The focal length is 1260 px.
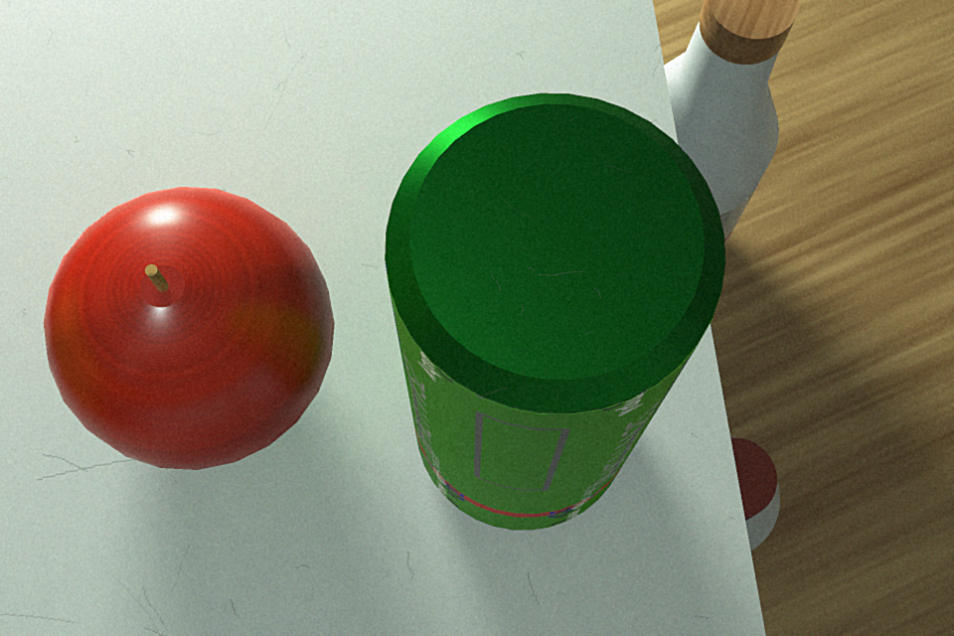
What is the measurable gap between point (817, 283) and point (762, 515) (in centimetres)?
17.8

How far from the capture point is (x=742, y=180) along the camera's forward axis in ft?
1.603

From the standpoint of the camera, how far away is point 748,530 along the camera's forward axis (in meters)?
0.486

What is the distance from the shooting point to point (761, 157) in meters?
0.486

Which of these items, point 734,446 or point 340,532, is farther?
point 734,446

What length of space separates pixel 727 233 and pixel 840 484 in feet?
0.456

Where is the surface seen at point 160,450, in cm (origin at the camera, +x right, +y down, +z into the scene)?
(-6.9, 2.9, 27.7)

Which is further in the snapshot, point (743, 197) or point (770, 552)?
point (770, 552)

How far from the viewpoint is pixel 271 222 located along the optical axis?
0.941 ft

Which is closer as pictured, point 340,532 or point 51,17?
point 340,532

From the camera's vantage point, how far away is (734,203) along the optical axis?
0.508 m

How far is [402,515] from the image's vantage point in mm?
313

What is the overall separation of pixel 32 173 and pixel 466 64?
0.122m

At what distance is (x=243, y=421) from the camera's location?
0.903ft

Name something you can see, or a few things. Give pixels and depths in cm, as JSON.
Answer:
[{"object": "can", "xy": [547, 298], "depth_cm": 18.9}]

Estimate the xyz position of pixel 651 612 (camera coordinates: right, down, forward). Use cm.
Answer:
(4.2, 7.2, 30.7)

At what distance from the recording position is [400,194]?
19.7 cm

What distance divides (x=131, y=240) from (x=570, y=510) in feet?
0.378
